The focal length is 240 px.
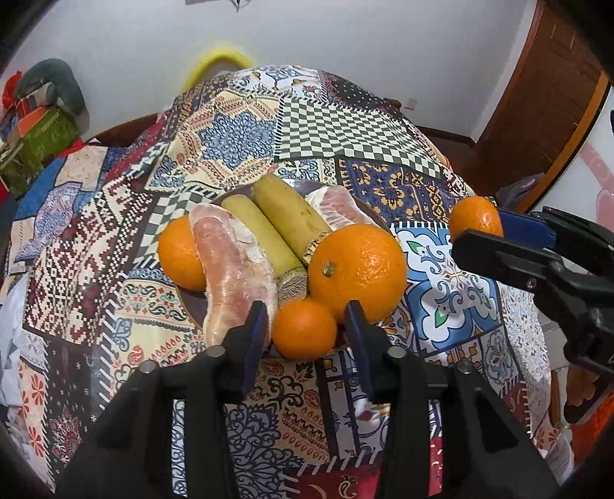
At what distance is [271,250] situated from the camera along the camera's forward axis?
0.557 ft

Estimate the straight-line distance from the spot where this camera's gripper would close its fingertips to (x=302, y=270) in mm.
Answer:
39

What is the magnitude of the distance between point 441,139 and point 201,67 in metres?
1.902

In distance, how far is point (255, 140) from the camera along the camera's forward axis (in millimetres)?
314

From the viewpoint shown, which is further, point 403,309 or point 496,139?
point 496,139

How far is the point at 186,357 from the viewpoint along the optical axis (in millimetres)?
144

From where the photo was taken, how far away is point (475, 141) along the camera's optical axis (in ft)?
5.448

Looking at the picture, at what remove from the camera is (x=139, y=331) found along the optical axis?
13.9cm

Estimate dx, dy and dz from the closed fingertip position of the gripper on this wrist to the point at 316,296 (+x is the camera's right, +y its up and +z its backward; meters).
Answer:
(0.006, 0.005, -0.013)

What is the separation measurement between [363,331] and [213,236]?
103 mm

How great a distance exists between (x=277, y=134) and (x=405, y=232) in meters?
0.241

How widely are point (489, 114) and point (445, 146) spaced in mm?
604

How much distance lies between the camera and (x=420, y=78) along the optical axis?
1166 mm

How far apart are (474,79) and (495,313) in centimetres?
198.7

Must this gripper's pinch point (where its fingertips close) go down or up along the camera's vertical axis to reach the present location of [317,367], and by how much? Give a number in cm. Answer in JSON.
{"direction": "down", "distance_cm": 5.3}

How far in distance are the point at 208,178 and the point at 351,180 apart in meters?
0.175

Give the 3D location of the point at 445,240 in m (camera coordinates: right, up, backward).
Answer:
(0.153, 0.008, -0.231)

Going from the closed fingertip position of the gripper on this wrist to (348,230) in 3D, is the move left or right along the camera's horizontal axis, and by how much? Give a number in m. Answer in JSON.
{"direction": "right", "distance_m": 0.025}

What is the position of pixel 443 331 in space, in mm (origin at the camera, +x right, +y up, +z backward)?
(118, -73, -173)

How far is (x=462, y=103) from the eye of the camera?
135.0 centimetres

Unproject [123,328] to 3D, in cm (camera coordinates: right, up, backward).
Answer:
(-14.5, -6.4, -13.6)

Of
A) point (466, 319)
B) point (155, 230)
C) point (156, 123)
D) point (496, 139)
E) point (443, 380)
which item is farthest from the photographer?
point (496, 139)

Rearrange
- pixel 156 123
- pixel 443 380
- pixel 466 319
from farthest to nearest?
pixel 156 123 → pixel 466 319 → pixel 443 380

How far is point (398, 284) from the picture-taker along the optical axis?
13.5cm

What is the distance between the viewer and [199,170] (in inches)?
10.45

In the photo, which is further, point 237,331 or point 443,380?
point 237,331

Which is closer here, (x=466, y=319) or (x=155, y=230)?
(x=466, y=319)
